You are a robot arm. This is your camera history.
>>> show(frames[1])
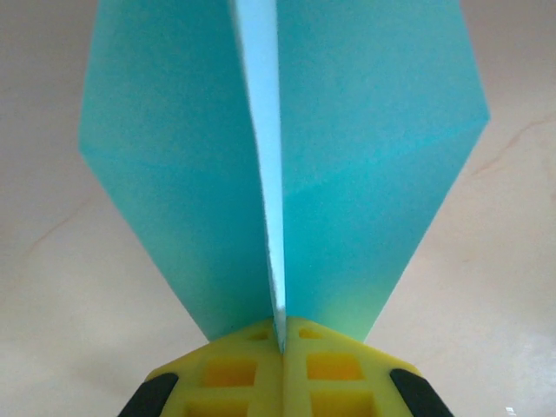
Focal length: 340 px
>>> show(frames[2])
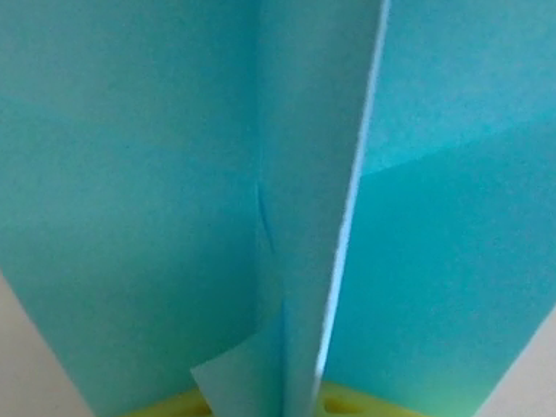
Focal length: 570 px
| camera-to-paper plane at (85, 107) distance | 8.4 centimetres. |
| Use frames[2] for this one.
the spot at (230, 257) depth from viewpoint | 9.2 centimetres. |
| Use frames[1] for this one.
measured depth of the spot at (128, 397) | 12.9 centimetres. |
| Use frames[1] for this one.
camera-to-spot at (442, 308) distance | 14.9 centimetres. |
